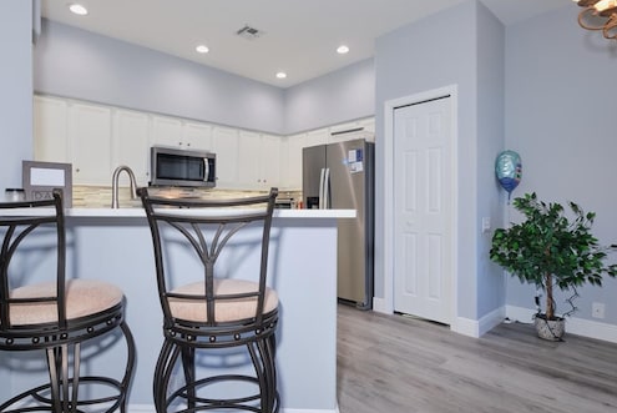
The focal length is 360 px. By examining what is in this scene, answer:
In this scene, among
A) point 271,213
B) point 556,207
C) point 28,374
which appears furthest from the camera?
point 556,207

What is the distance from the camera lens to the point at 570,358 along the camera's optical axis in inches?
103

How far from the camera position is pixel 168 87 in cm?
431

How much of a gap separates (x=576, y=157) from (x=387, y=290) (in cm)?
206

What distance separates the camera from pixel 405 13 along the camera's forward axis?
3316mm

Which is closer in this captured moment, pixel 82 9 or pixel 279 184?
pixel 82 9

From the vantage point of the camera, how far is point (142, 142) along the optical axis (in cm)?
411

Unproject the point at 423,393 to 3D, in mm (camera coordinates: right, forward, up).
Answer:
(668, 2111, -1095)

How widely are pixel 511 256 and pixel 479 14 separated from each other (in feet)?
6.87

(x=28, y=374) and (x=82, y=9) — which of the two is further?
(x=82, y=9)

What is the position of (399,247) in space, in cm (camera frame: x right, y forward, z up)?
(91, 363, -42)

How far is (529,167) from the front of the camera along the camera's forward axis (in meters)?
3.42

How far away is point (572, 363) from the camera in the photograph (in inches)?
99.9

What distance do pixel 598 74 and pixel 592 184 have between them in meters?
0.92

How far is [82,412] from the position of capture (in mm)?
1536

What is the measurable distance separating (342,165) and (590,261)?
2340 millimetres

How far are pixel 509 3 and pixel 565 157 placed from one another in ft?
4.76

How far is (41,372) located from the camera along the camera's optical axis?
164 cm

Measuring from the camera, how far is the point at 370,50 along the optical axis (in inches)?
166

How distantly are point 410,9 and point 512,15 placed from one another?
992 mm

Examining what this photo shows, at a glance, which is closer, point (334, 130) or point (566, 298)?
point (566, 298)

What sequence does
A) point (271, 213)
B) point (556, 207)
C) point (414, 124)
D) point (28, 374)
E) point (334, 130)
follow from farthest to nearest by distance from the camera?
1. point (334, 130)
2. point (414, 124)
3. point (556, 207)
4. point (28, 374)
5. point (271, 213)

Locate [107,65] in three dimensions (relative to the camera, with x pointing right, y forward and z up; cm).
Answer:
(-222, 385, 155)
